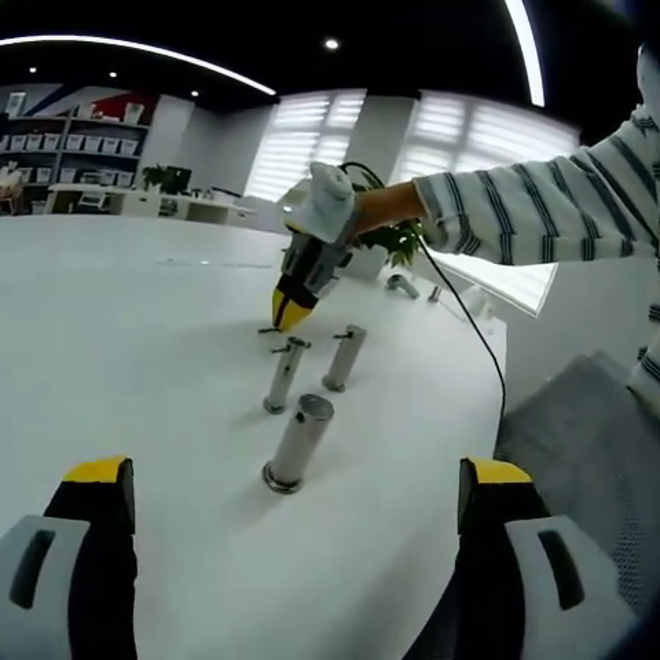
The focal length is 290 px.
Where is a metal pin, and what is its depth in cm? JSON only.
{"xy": [282, 473], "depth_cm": 15.8}
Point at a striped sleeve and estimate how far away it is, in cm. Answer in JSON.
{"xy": [475, 212], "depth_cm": 26.1}
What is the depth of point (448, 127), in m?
1.915
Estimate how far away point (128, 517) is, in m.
0.069
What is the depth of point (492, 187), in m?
0.245
